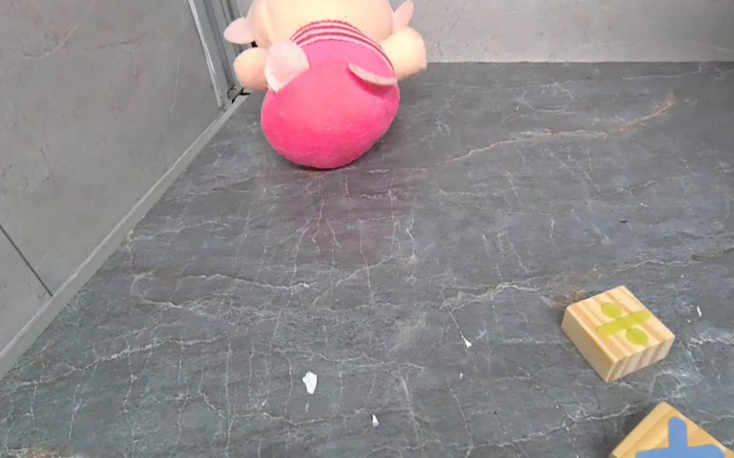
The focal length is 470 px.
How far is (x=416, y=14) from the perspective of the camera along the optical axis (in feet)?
1.505

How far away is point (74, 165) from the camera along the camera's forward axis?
1.143 ft

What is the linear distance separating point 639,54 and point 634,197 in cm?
22.0

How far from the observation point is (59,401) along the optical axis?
0.682 feet

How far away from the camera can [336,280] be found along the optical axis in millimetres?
246

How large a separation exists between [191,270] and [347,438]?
13.8cm

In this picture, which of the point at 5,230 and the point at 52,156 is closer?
the point at 5,230

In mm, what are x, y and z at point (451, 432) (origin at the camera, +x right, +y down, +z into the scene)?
(33, 74, 175)

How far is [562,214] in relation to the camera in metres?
0.264

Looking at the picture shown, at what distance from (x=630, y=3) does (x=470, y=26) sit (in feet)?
0.432

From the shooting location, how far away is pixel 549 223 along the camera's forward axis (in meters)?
0.260

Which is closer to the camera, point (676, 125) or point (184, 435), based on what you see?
point (184, 435)

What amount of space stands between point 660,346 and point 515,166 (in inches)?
5.96

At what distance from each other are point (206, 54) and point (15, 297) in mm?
286

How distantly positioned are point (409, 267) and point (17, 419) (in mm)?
191

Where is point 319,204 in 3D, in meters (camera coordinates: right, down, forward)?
(-0.030, -0.013, 0.300)

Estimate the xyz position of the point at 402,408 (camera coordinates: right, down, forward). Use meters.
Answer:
(0.014, 0.069, 0.185)

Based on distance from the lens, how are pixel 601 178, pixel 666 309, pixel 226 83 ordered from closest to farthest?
pixel 666 309 < pixel 601 178 < pixel 226 83

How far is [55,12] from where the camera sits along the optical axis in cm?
33.6

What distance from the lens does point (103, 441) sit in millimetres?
190

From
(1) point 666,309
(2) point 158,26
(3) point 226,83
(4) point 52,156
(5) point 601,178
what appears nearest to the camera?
(1) point 666,309

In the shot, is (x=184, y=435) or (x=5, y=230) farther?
(x=5, y=230)

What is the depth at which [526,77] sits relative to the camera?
39.8 centimetres
